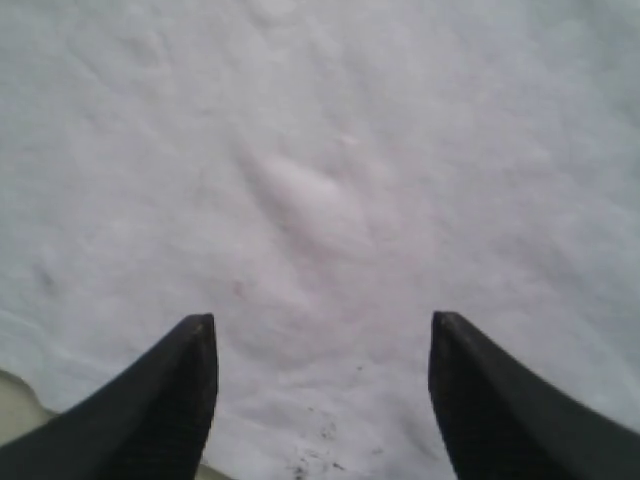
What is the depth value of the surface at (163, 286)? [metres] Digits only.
0.17
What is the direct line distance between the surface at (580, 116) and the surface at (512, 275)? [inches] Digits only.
2
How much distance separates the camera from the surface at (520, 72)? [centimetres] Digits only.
15
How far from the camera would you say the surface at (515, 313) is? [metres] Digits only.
0.15
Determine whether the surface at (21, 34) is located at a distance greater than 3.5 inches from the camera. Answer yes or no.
Yes.
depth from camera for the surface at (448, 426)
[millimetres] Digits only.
105
